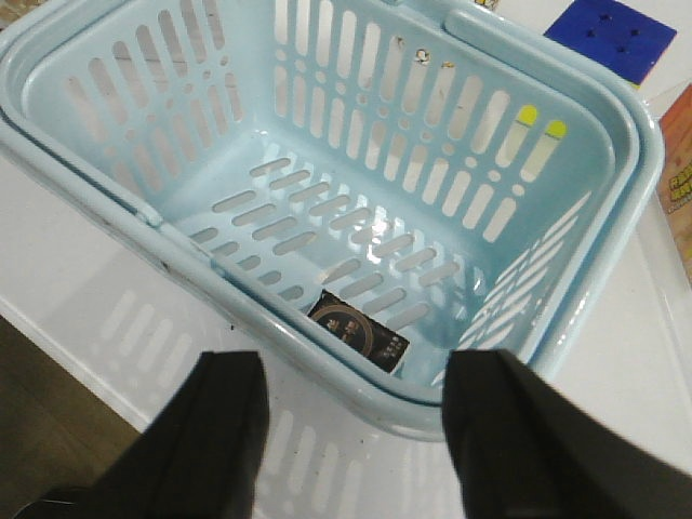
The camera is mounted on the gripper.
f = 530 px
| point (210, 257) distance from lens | 226 millimetres |
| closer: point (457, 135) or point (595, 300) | point (595, 300) |
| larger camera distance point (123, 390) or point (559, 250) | point (123, 390) |
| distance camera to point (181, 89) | 388 millimetres |
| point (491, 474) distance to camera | 79 millimetres |
